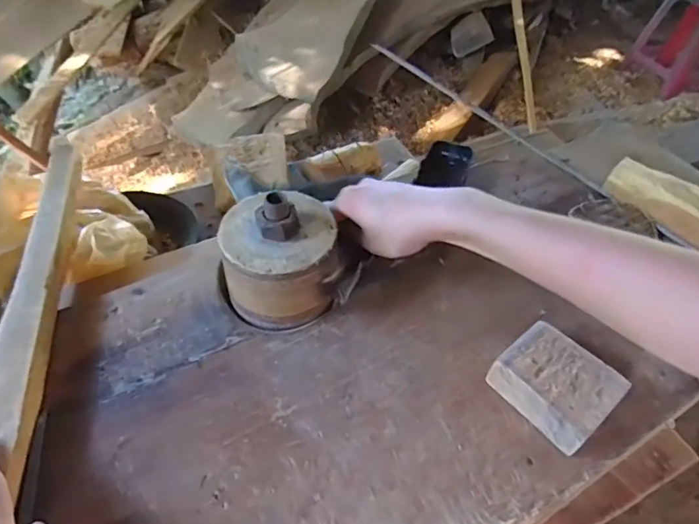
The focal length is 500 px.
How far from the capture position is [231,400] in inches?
15.57

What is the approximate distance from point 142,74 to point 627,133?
6.198ft

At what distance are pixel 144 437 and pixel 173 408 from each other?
0.093 ft

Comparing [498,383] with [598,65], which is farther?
[598,65]

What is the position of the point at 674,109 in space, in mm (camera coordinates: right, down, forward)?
(1256, -587, 1940)

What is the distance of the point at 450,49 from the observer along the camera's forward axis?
235.0 centimetres

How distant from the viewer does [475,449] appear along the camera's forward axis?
384 mm

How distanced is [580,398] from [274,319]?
25.8cm

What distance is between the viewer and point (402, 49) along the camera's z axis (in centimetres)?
227.4

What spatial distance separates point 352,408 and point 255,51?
5.167 feet

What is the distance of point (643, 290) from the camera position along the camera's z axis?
0.331 metres

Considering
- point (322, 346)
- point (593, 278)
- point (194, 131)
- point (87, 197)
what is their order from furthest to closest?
point (194, 131), point (87, 197), point (322, 346), point (593, 278)

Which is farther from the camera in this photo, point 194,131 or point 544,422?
point 194,131

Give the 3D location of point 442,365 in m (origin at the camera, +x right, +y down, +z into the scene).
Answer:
(0.080, 0.089, 0.430)

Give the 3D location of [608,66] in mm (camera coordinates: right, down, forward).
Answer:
(1279, -962, 2479)

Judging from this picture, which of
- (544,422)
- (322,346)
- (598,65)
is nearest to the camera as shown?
(544,422)

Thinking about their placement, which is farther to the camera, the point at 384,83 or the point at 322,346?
the point at 384,83

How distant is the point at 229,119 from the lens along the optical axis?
1561 mm

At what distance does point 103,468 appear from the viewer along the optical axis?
358mm

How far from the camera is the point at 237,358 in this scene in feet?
1.388

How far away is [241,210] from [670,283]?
0.329 metres

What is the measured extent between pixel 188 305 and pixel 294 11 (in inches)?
60.38

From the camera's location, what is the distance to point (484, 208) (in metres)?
0.402
